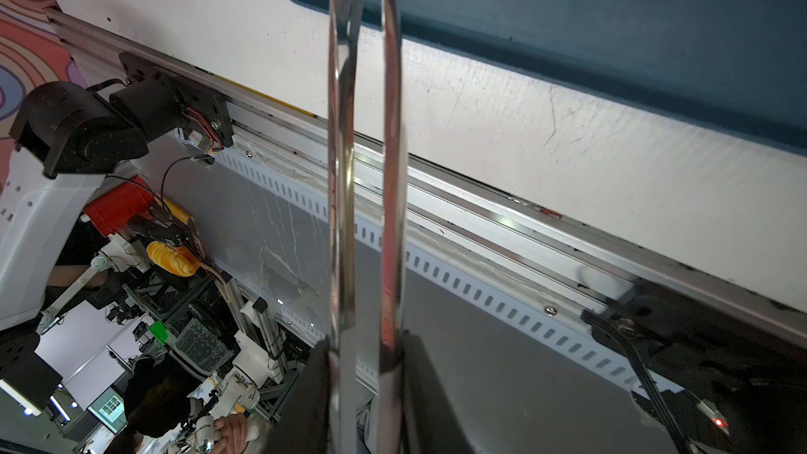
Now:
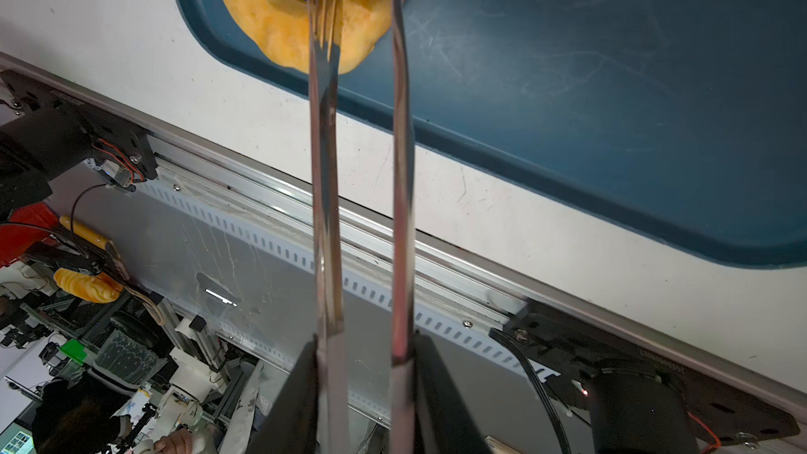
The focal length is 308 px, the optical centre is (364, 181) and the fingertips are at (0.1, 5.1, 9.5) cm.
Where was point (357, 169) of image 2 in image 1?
[425, 116]
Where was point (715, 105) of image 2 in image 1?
out of view
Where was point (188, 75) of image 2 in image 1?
[264, 30]
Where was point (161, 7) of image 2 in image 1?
out of view
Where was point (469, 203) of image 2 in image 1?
[558, 146]
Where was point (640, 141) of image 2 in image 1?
out of view
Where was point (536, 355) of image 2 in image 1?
[647, 354]
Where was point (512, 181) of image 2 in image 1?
[622, 106]
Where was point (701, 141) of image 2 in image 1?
out of view
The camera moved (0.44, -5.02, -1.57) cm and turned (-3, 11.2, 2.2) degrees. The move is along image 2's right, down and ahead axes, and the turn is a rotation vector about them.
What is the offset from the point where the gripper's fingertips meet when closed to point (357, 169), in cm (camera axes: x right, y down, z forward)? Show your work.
Match in image 1: (425, 116)
Lens distortion: small
Corrected for the turn = (425, 116) rotated by (3, -11.2, -2.2) degrees = (362, 99)
Parallax in y = 99 - 169 = -70 px
Pixels from centre = 99 - 181 = -82 px
Depth = (focal length · move down - pixels from centre · move ahead) / parallax = (308 · (-5.02) - (-82) · (-1.57)) / (-70) = (-1546.16 - 128.74) / (-70) = -1674.9 / (-70) = 23.9 cm
Right of the camera = (x - centre x) · depth / focal length = (357 - 364) · 23.9 / 308 = -0.5 cm
Down from the camera = (y - centre y) · depth / focal length = (169 - 181) · 23.9 / 308 = -0.9 cm
From the fingertips = (right, down, depth) - fingertips = (-0.5, -0.9, 23.9) - (0.1, 5.1, 9.5) = (-0.6, -6.0, 14.4) cm
Between the fingers? no
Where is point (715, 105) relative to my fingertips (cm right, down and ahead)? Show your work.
Match in image 1: out of view, so can't triangulate
Depth ≈ 13.7 cm
Right of the camera ≈ 15.7 cm
Down from the camera ≈ -3.2 cm
From the fingertips = (right, down, depth) - fingertips = (15.7, -3.2, 13.7) - (0.1, 5.1, 9.5) = (15.6, -8.3, 4.2) cm
Between the fingers? no
